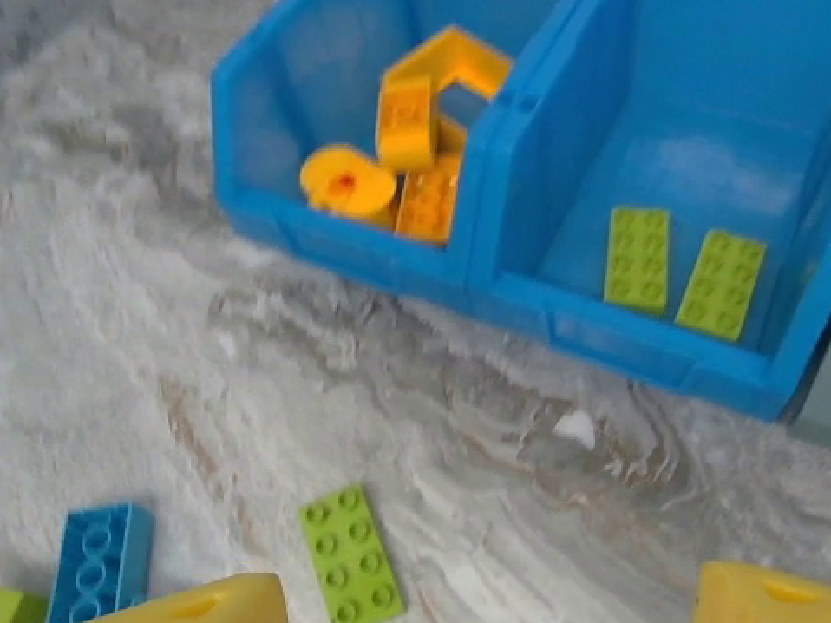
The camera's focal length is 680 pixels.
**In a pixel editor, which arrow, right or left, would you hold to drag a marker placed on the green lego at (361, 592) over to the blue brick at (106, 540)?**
Left.

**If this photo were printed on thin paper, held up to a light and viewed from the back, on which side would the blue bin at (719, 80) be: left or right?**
Left.

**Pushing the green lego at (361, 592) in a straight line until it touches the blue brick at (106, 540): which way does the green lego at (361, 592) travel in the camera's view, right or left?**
Left.

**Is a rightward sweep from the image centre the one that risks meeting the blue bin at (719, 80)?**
Yes.

